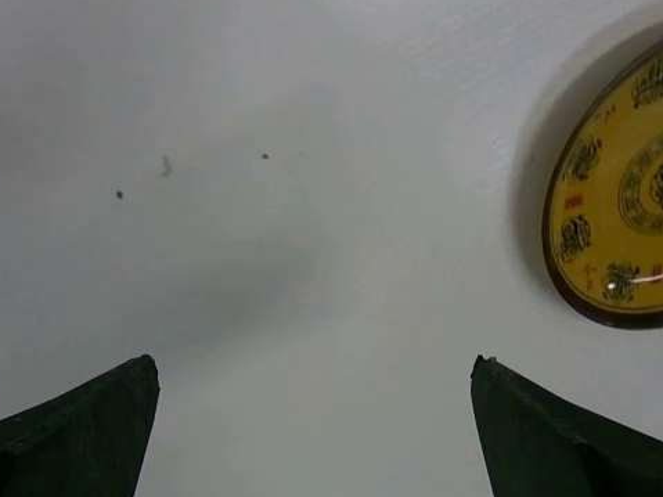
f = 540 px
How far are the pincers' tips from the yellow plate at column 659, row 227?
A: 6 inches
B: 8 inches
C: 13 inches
B
